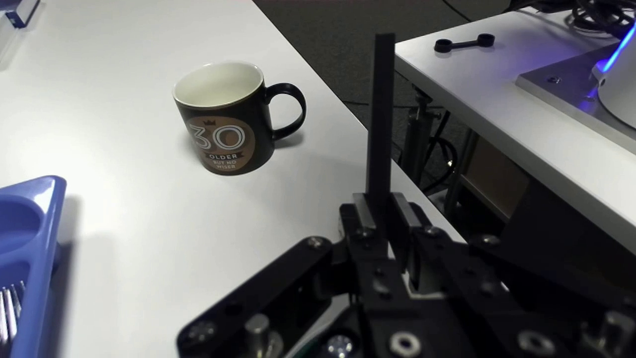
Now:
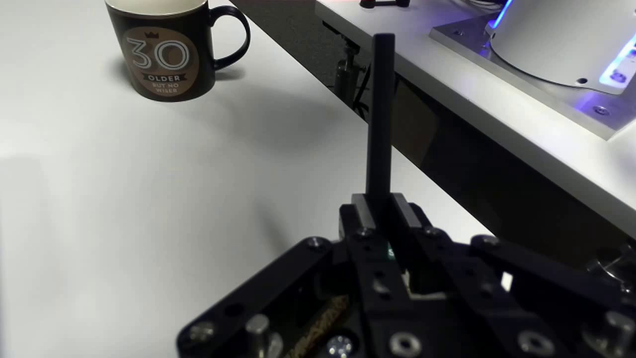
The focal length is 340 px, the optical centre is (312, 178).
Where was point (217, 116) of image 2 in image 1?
[271, 192]
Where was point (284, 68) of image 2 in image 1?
[344, 131]
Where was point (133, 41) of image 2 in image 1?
[195, 127]
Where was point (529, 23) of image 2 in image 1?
out of view
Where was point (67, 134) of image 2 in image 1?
[140, 211]
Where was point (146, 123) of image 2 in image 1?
[206, 199]
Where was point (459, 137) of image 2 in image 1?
[553, 205]
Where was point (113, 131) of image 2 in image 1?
[176, 208]
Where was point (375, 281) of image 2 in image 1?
on the gripper
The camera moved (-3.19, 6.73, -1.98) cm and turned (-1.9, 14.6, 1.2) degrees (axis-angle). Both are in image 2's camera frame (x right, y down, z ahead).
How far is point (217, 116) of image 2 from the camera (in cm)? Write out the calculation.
Match in image 1: (271, 192)
Lens distortion: small
Without the rotation = (271, 192) rotated by (1.9, -14.6, -1.2) degrees = (179, 183)
Shift in y = 183 - 116 = 67 px
Pixels from centre = 183 - 178 = 5 px
Depth = (focal length * move down - pixels from centre * move ahead) / shift = (340 * 6.73 - 5 * (-1.98)) / 67 = (2288.2 - (-9.9)) / 67 = 2298.1 / 67 = 34.3 cm
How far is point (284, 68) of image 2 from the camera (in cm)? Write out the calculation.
Match in image 1: (344, 131)
Lens distortion: small
Without the rotation = (344, 131) rotated by (1.9, -14.6, -1.2) degrees = (256, 119)
Shift in y = 119 - 68 = 51 px
Pixels from centre = 119 - 178 = -59 px
Depth = (focal length * move down - pixels from centre * move ahead) / shift = (340 * 6.73 - (-59) * (-1.98)) / 51 = (2288.2 - 116.82) / 51 = 2171.38 / 51 = 42.6 cm
